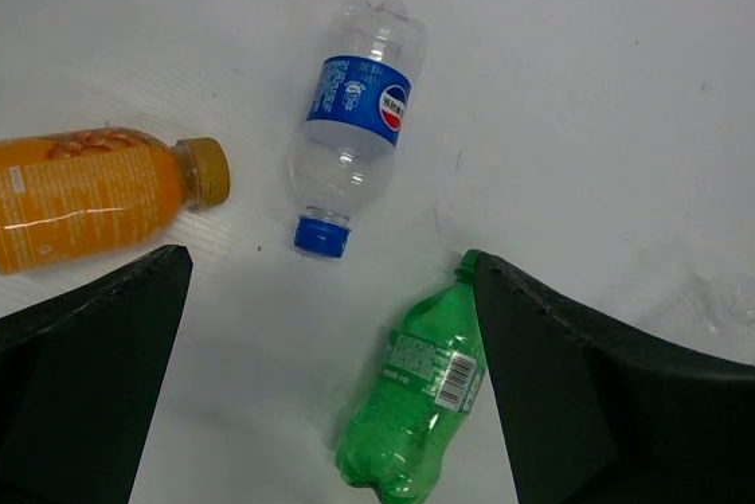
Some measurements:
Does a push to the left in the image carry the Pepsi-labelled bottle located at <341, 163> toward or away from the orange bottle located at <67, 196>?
toward
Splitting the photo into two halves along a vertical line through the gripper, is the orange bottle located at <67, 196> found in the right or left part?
left
